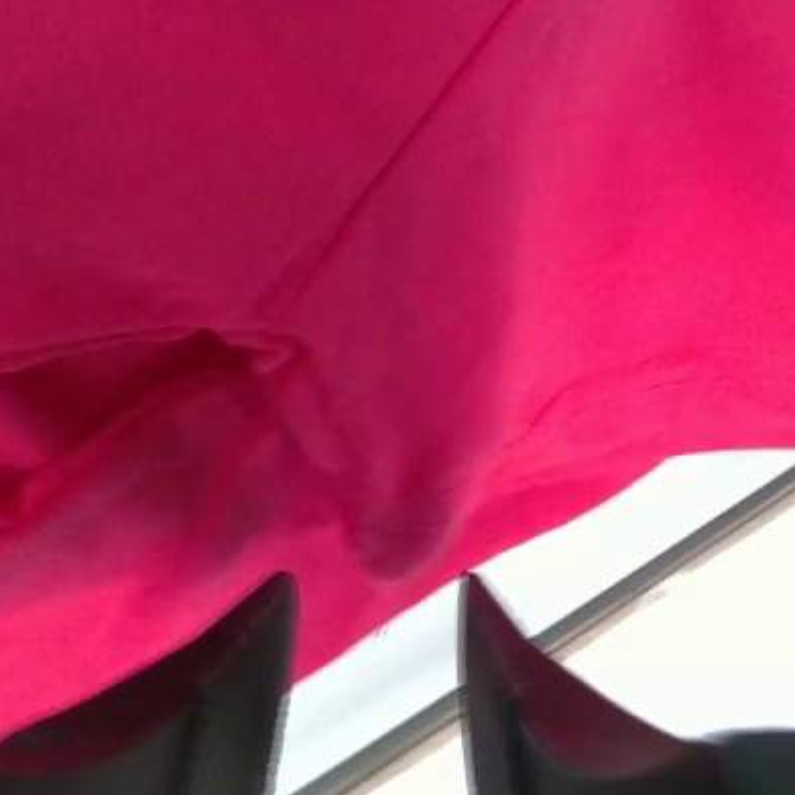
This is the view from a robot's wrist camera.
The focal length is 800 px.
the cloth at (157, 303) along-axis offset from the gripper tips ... 9 millimeters
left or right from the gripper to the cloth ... left
